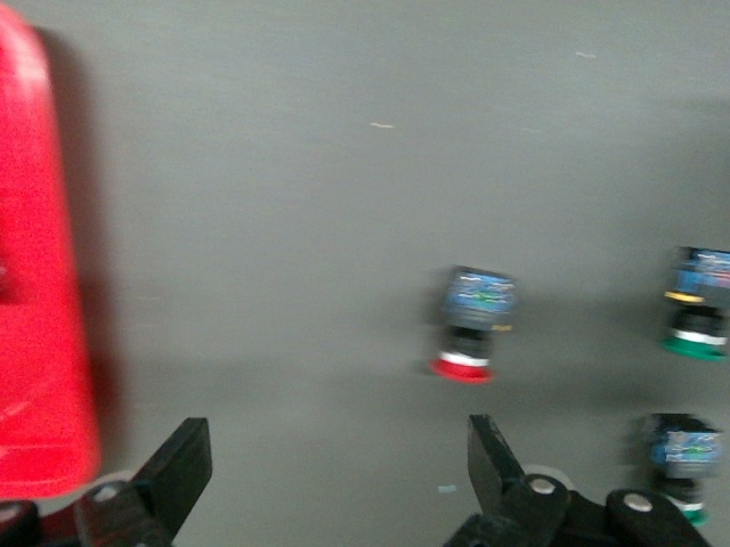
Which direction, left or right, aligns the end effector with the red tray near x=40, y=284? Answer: The red tray near x=40, y=284? left.
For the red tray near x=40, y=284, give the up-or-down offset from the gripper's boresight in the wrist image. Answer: Approximately 4.5 centimeters up.
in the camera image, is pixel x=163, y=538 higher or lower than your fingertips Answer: In the camera image, pixel x=163, y=538 appears lower than the fingertips.
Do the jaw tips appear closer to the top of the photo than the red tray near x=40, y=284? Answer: No.
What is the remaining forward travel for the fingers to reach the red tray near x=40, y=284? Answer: About 15.4 centimeters.
